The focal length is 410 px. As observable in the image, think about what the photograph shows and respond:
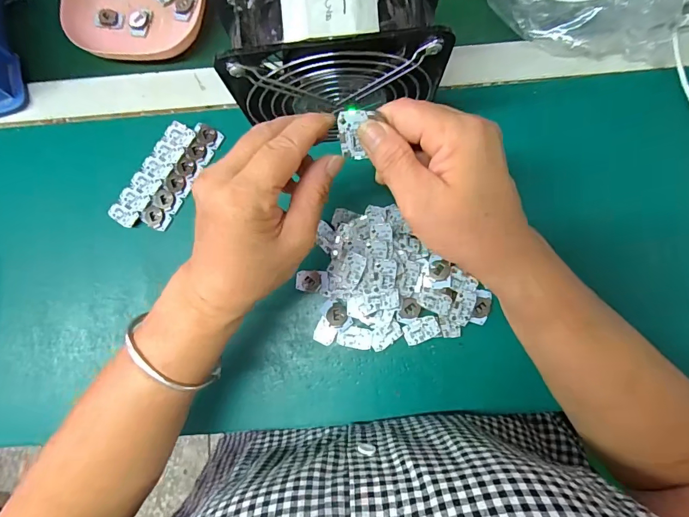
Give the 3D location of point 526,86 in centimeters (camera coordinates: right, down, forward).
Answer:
(16.9, -16.0, 38.2)

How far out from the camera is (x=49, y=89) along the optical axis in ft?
1.355

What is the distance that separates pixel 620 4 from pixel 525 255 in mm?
286

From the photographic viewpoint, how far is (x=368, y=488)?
24.0 centimetres

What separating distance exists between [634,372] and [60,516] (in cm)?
34.6

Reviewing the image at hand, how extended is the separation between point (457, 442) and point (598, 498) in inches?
3.15

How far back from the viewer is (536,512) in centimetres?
20.0

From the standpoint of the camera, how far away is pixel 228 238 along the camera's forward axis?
219 millimetres

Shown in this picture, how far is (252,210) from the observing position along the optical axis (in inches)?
8.24

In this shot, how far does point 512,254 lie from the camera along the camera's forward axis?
0.222 m

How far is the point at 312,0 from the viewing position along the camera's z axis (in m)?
0.244

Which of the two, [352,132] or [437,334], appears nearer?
[352,132]

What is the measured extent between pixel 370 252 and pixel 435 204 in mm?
125

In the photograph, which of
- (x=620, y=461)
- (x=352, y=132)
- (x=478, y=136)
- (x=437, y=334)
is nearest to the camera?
(x=478, y=136)

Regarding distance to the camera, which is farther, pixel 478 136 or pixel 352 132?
pixel 352 132

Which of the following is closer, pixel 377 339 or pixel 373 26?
pixel 373 26

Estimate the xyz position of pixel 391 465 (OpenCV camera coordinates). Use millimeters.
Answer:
(29, 131, 260)

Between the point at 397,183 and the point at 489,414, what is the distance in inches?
9.31

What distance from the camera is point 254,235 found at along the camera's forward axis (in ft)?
0.716

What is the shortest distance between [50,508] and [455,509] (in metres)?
0.232

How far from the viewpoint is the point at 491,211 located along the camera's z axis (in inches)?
8.35

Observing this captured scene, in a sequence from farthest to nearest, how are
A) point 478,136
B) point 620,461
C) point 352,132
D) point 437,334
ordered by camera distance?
point 437,334 → point 620,461 → point 352,132 → point 478,136

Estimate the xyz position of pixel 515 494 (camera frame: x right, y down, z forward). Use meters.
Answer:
(0.087, 0.120, 0.210)
